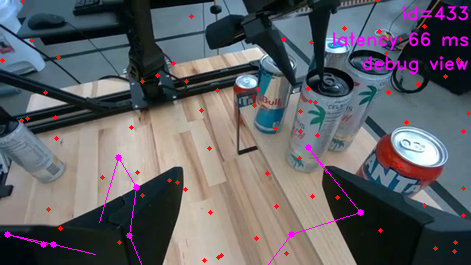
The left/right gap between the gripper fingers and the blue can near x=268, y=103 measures 4.3 cm right.
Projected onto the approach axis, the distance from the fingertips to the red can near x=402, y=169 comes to 12.2 cm.
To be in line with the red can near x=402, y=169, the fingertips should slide 16.5 cm right.
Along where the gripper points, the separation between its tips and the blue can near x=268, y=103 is 26.2 cm.
